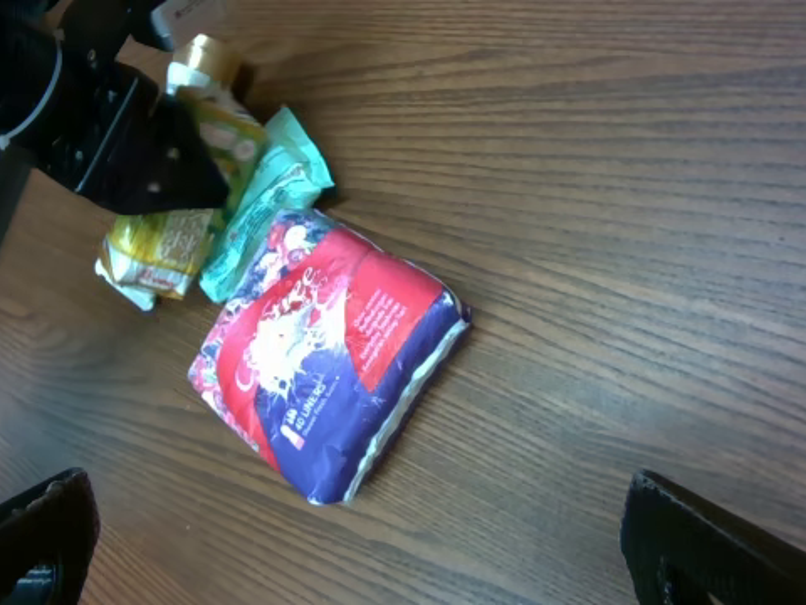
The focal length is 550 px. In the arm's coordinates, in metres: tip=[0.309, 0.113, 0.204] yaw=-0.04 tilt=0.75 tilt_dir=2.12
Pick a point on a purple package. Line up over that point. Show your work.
Purple package: pixel (340, 326)
Spot straight below the gripper: (547, 434)
Error right in the picture ≈ -0.092 m
Error up in the picture ≈ 0.054 m
Picture right, in the arm's axes = (cos(yaw), sin(yaw)) = (cos(-0.04), sin(-0.04)) = (0.999, -0.040)
Picture up, in the arm's axes = (-sin(yaw), cos(yaw)) = (0.040, 0.999)
Move = error right × picture right + error up × picture up = -0.092 × (0.999, -0.040) + 0.054 × (0.040, 0.999) = (-0.090, 0.058) m
Target = tip + move = (0.309, 0.113) + (-0.090, 0.058) = (0.219, 0.171) m
Length of the move = √((-0.090)² + 0.058²) = 0.107 m
Lined up already (within 0.02 m)? 0.107 ≥ 0.02, so no
